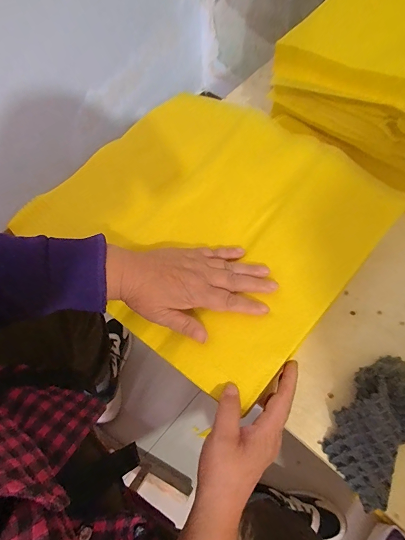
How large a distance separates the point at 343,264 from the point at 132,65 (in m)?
0.818

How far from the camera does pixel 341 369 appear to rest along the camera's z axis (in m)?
0.356

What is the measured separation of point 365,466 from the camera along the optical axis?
290 millimetres

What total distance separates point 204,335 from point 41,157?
70.8 centimetres

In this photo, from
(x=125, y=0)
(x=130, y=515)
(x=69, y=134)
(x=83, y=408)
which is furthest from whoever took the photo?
(x=125, y=0)

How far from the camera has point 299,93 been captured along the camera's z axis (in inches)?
18.40

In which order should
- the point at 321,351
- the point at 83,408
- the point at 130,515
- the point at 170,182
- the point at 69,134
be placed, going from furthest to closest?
the point at 69,134
the point at 170,182
the point at 321,351
the point at 83,408
the point at 130,515

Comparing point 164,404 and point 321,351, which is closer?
point 321,351

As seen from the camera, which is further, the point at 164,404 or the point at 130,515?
the point at 164,404

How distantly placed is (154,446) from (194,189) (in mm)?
591

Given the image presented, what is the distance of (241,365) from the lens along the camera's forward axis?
299 mm

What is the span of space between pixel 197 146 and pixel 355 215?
0.700 feet

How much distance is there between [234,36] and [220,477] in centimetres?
104.4

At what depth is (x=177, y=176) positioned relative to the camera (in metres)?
0.417

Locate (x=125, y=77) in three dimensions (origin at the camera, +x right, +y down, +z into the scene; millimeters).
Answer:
(-194, -475, 872)

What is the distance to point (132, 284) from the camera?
0.312 meters

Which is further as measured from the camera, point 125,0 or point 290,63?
point 125,0

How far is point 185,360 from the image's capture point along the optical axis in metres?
0.305

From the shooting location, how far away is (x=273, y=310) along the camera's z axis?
0.321 m

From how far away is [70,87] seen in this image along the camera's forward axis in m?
0.767

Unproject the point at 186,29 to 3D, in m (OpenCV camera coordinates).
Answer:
(-0.043, -0.647, 0.967)

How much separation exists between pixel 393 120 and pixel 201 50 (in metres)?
0.794

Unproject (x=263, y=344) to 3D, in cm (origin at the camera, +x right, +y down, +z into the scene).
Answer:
(6.1, 7.6, 30.5)
